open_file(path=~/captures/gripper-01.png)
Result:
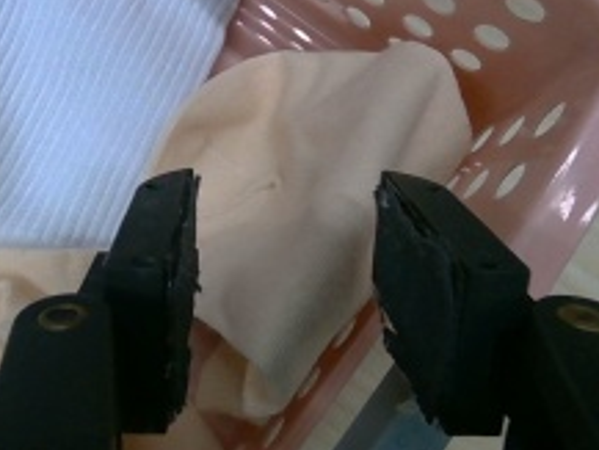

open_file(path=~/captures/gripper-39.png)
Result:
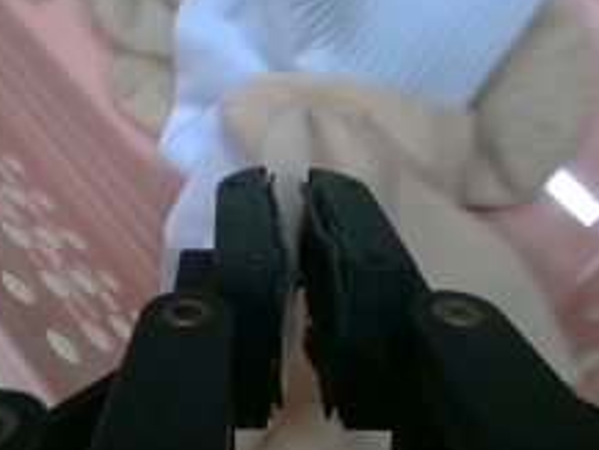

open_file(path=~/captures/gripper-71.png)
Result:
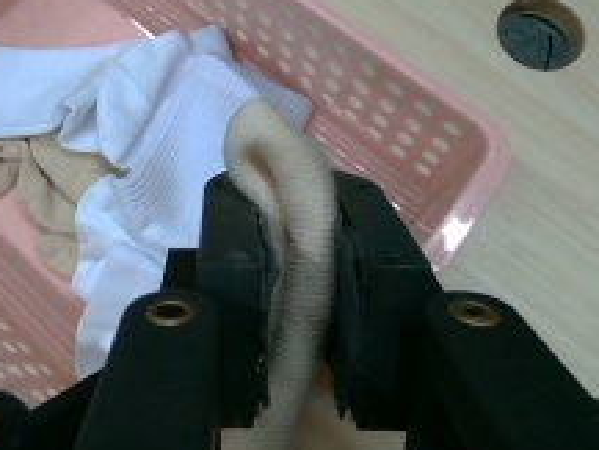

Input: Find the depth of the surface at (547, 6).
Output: 36.3 cm.
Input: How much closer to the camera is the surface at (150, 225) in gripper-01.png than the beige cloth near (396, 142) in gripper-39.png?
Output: 7.1 cm.
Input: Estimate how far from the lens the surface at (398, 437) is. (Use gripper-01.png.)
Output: 10.7 cm.
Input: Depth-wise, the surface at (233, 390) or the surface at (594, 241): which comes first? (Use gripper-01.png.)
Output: The surface at (233, 390).
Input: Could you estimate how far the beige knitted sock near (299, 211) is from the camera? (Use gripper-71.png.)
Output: 9.3 cm.
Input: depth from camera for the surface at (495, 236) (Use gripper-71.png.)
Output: 32.2 cm.
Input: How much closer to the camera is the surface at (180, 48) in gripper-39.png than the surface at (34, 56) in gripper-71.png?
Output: 16.7 cm.
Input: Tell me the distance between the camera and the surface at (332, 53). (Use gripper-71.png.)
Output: 27.5 cm.
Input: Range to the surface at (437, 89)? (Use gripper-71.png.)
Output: 25.0 cm.
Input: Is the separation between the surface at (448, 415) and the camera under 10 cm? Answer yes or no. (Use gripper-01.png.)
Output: Yes.
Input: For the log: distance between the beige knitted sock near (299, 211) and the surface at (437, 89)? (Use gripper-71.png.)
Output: 17.6 cm.
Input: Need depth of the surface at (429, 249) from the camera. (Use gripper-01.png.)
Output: 8.2 cm.
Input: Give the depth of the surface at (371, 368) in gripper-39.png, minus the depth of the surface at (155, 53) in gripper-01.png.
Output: -8.8 cm.
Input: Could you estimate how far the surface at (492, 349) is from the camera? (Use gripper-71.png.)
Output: 6.8 cm.
